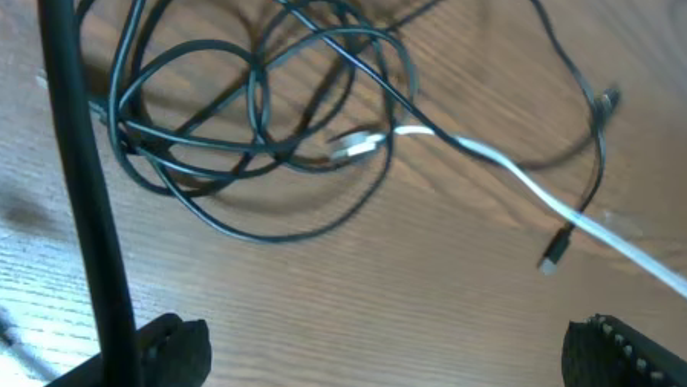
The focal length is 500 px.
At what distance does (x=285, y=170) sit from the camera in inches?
12.08

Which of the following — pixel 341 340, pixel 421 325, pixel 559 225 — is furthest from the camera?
pixel 559 225

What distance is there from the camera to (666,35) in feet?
1.479

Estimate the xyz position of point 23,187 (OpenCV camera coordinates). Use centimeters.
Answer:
(-15.1, -0.3, 24.9)

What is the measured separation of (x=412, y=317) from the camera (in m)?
0.382

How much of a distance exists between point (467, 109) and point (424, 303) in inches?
5.98

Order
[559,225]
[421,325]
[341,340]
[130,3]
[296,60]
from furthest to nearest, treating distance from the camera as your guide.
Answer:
[559,225] > [421,325] > [341,340] > [296,60] > [130,3]

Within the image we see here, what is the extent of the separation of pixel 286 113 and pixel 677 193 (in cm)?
46.5

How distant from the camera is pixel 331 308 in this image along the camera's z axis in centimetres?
34.6

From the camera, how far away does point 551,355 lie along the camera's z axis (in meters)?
0.476

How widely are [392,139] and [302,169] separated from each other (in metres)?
0.067

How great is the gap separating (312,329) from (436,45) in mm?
211

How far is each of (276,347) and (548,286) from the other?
26.1 centimetres

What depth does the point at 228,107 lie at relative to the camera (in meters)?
0.283

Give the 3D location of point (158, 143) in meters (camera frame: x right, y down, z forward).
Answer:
(-0.097, -0.027, 0.271)

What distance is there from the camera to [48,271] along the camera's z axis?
263mm

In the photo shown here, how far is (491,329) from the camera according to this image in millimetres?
427

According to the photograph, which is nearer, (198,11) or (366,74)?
(198,11)

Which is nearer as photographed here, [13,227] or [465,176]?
[13,227]

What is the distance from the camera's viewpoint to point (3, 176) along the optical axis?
24.5cm

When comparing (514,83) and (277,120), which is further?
(514,83)

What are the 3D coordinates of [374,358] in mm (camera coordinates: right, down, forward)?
(24, 122, 374)

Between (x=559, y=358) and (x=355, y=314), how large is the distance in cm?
25.5
